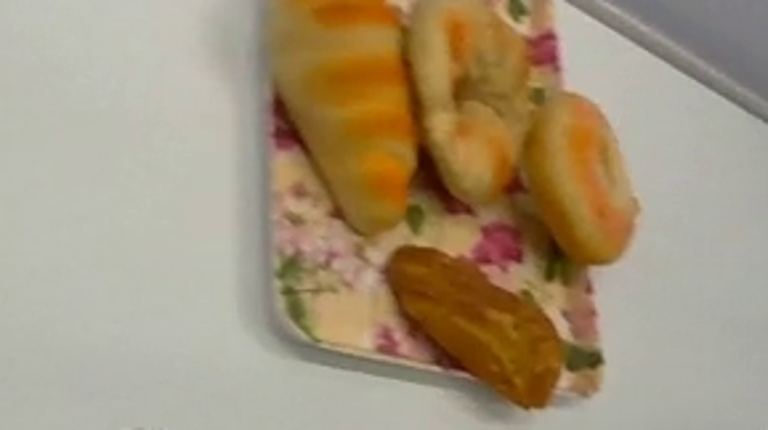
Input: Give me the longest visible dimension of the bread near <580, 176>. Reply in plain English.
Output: A ruler laid along the bread near <580, 176> would read about 0.099 metres.
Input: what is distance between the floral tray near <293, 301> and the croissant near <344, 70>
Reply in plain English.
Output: In the real scene, the floral tray near <293, 301> and the croissant near <344, 70> are separated by 0.108 metres, point to point.
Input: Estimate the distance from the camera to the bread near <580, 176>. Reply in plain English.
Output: From the lens, the bread near <580, 176> is about 0.555 metres away.
